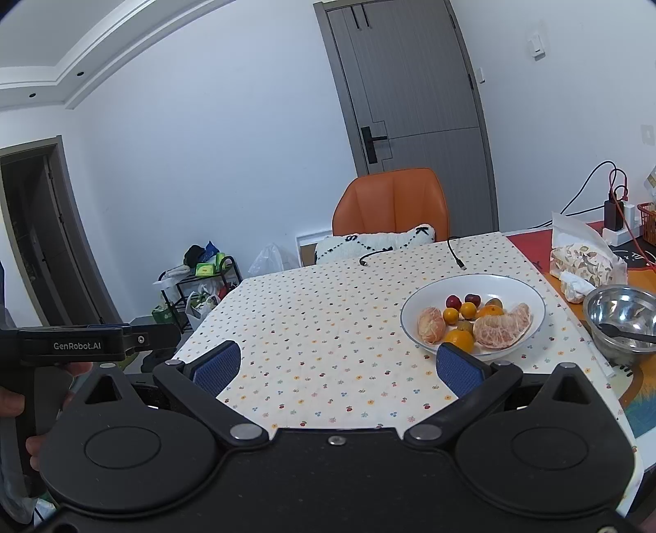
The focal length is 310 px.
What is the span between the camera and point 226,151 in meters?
1.904

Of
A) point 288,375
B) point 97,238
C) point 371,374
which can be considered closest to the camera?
point 371,374

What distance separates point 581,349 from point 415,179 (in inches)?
36.51

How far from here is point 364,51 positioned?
1563 millimetres

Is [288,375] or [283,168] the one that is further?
[283,168]

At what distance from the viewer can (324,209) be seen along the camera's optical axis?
6.579 feet

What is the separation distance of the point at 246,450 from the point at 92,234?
3.147 m

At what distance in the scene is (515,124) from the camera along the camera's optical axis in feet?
4.077

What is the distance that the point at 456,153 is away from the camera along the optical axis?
1757 mm

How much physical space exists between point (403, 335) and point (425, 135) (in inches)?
65.64

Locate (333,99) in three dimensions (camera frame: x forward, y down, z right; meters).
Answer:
(1.720, -1.078, -0.023)

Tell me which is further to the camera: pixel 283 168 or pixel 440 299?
pixel 283 168

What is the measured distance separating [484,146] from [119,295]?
3.342m

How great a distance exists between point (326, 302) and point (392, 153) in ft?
4.899

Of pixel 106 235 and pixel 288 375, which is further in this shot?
pixel 106 235

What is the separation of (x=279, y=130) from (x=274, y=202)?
0.487 meters

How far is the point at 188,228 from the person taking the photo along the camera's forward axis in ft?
7.047

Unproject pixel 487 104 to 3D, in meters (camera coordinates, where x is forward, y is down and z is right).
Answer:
(1.507, -1.015, 0.919)

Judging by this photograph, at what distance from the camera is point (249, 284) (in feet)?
2.662

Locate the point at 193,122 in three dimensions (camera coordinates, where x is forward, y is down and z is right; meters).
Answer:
(1.832, -1.055, -1.024)

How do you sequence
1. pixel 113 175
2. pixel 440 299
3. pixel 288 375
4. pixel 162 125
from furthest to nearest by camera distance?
pixel 113 175 > pixel 162 125 > pixel 440 299 > pixel 288 375

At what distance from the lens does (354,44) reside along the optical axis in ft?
5.073

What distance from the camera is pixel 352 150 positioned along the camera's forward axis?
6.002 feet
